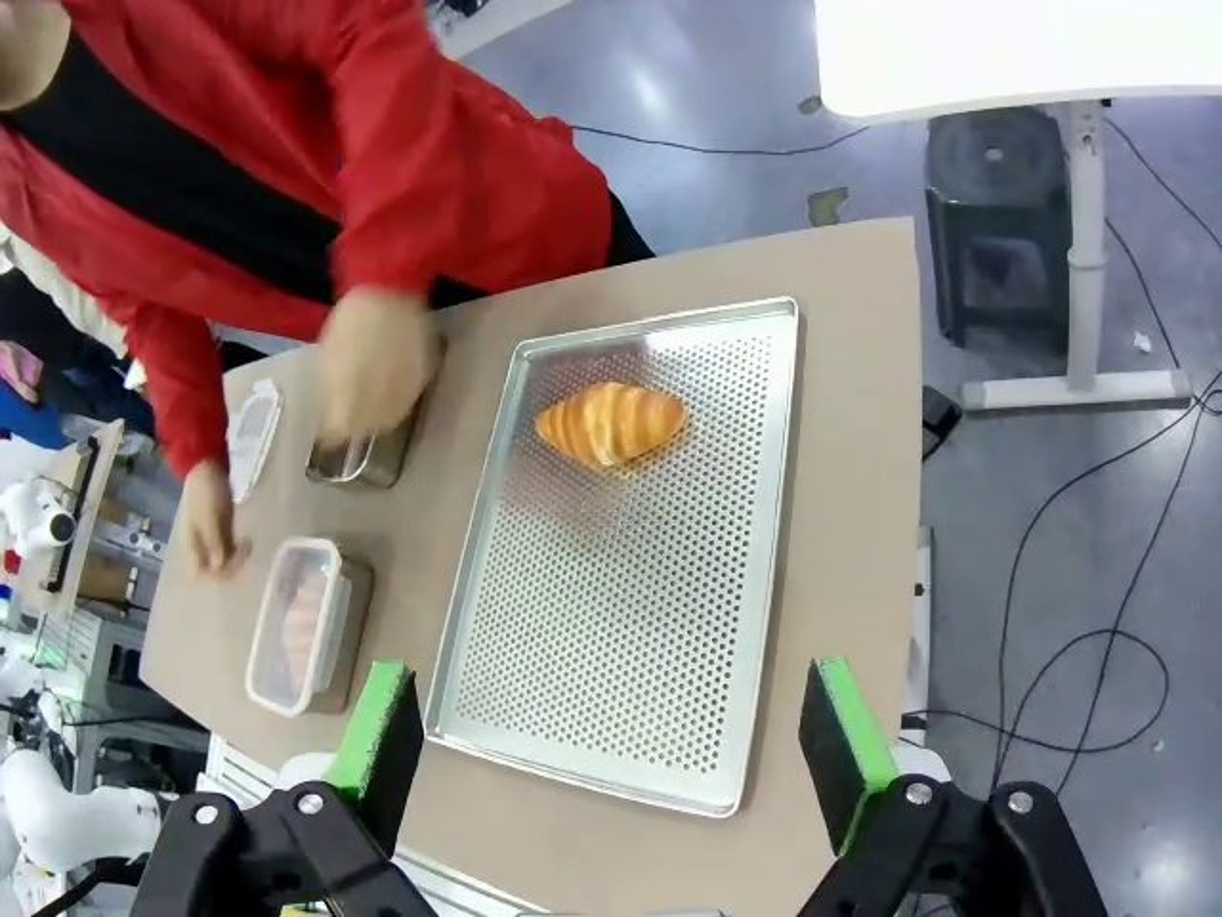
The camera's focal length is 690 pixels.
Suppose the right arm holds the croissant-shaped bread seen at x=608, y=425 and the left arm holds the perforated tray seen at x=604, y=639, each across its width. Which arm has its fingers farther apart, right arm or left arm? left arm
Centered and lined up on top of the perforated tray seen at x=604, y=639, would the croissant-shaped bread seen at x=608, y=425 extend past both ends of it? no
